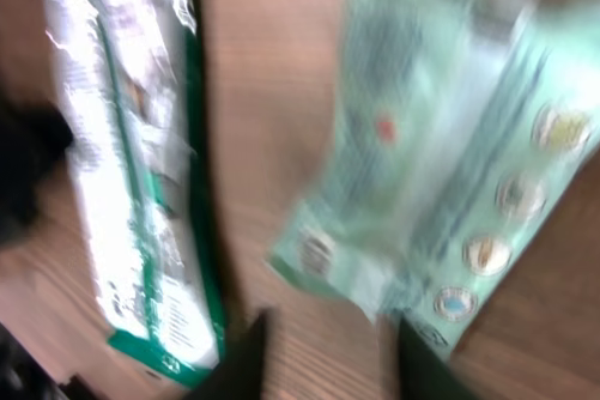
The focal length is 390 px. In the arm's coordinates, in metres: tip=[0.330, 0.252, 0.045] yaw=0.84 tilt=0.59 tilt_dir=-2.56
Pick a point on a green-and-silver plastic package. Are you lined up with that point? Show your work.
Green-and-silver plastic package: at (496, 74)
Spot straight below the gripper: (419, 242)
Offset right in the image ≈ 0.020 m
Offset up in the image ≈ 0.059 m
Image right, in the arm's axes = (cos(yaw), sin(yaw)) = (cos(0.84), sin(0.84)) = (0.667, 0.745)
Image up, in the arm's axes = (-sin(yaw), cos(yaw)) = (-0.745, 0.667)
Move = offset right · image right + offset up · image up = 0.020 · (0.667, 0.745) + 0.059 · (-0.745, 0.667) = (-0.031, 0.054) m
Goal = tip + move = (0.330, 0.252) + (-0.031, 0.054) = (0.299, 0.306) m
Length of the move = √((-0.031)² + 0.054²) = 0.062 m
Lined up (within 0.02 m)? 0.062 ≥ 0.02, so no
